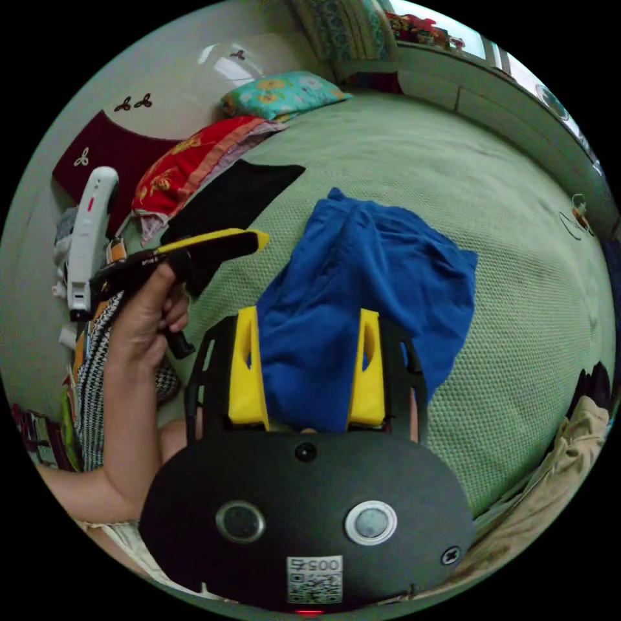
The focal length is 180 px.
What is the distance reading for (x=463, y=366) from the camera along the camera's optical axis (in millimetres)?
186

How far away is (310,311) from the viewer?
0.23 metres

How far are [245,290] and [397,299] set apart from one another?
0.812 ft

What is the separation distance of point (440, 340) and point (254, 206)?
0.43 metres

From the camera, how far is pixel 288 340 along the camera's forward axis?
8.77 inches

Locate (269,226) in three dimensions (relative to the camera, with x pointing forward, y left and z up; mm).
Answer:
(326, 87, 172)

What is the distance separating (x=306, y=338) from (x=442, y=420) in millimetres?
212

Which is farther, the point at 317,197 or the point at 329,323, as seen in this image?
the point at 317,197

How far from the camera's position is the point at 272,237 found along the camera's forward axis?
1.035 feet

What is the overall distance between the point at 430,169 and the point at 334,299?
425mm

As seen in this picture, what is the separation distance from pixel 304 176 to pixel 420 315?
39.2 cm

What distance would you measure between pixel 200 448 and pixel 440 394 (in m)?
0.26

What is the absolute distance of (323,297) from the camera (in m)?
0.23

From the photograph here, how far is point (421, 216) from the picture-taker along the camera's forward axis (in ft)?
0.86

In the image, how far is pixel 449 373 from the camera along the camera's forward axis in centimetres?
19.2

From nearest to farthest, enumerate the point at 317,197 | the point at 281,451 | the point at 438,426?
the point at 281,451
the point at 438,426
the point at 317,197

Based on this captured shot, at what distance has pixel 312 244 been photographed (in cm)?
25.8

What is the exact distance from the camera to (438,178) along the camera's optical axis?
282 mm

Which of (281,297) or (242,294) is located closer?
(281,297)

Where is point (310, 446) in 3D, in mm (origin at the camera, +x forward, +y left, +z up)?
(48, 1, -41)

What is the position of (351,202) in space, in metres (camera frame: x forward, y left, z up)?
(0.271, -0.065, 0.190)

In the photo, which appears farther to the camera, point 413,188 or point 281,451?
point 413,188

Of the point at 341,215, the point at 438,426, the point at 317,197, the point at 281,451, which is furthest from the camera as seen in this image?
the point at 317,197
